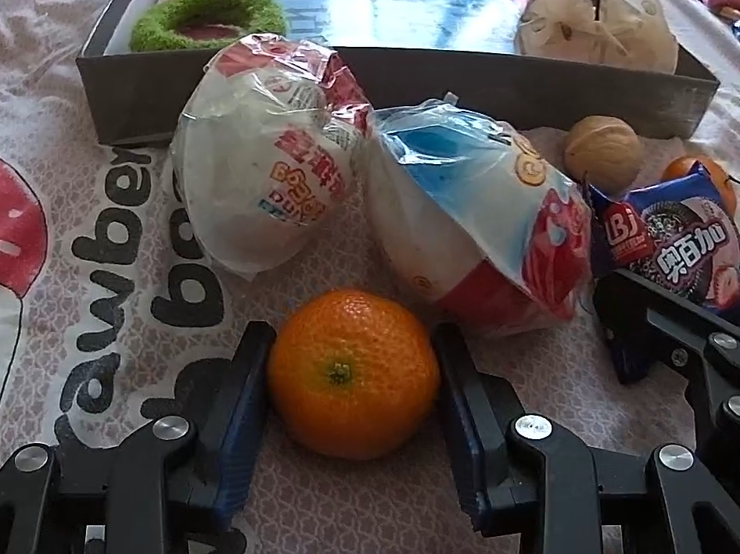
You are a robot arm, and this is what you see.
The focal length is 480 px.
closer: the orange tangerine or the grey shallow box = the orange tangerine
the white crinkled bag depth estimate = 20 centimeters
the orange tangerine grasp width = 4 centimeters
